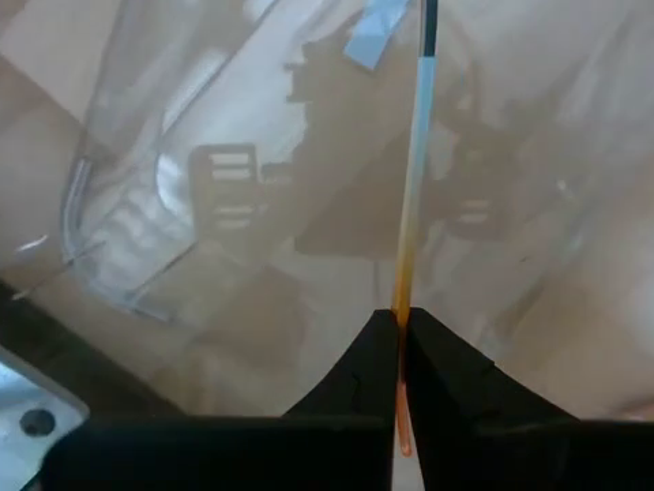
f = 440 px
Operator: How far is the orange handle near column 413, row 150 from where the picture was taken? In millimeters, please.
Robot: That's 128 mm.
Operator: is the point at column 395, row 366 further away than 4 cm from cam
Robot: Yes
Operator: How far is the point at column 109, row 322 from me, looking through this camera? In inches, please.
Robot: Maybe 5.9 in.
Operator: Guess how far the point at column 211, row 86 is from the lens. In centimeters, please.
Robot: Somewhere near 12.5 cm.
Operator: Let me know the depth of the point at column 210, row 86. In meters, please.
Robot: That's 0.125 m.
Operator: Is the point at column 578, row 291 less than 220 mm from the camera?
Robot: Yes
